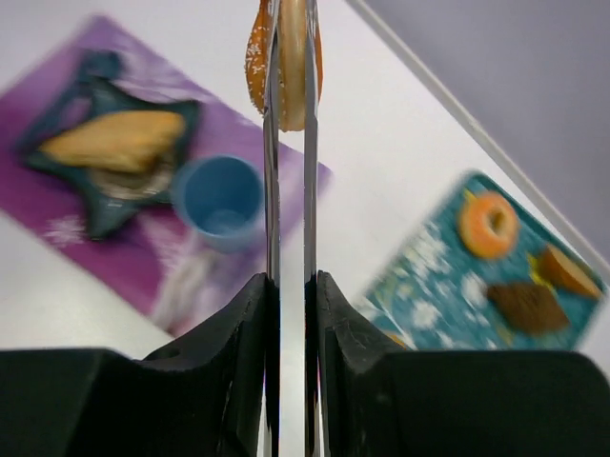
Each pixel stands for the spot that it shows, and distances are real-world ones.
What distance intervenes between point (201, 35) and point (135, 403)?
0.616m

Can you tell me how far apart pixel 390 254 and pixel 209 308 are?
0.244 meters

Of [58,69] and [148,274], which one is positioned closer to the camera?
[148,274]

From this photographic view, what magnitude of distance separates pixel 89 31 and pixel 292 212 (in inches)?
15.31

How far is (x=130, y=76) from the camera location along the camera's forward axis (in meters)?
0.514

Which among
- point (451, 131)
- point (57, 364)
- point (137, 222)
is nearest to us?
point (57, 364)

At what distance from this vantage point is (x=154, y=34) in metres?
0.544

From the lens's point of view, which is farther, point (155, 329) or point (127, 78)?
point (127, 78)

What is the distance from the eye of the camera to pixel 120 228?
1.471 feet

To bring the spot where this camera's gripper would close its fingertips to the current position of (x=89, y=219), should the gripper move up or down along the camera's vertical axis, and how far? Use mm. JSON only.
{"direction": "up", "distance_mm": 33}

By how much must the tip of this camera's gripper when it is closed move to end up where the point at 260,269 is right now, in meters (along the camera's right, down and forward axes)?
(-0.052, 0.028, 0.316)

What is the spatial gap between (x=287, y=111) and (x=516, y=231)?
1.685ft

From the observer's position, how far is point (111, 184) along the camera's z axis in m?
0.462

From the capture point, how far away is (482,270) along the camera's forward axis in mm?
518

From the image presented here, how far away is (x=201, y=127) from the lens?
50.5 centimetres

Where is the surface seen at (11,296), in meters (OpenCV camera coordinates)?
(-0.332, 0.074, 0.419)

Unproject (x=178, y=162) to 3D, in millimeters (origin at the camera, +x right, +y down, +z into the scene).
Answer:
(-164, -88, 481)

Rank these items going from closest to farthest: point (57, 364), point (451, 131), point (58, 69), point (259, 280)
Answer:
point (57, 364) → point (259, 280) → point (58, 69) → point (451, 131)

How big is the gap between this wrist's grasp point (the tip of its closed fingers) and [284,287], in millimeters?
329

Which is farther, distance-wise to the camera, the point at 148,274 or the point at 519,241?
the point at 519,241

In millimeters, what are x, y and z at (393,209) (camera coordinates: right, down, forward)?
(121, -30, 527)

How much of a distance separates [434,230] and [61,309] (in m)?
0.475

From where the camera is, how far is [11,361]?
33 mm

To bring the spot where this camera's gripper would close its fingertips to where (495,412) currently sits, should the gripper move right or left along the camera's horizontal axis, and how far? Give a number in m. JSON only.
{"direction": "right", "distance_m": 0.020}

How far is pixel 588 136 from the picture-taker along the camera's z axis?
19.26 inches

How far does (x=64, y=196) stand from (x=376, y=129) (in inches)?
16.84

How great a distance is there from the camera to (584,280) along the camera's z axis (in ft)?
1.682
